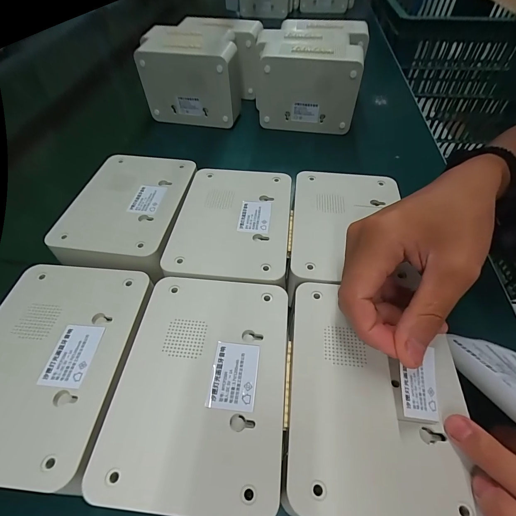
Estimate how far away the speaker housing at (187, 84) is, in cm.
47.4
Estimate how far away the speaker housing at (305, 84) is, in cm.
49.2
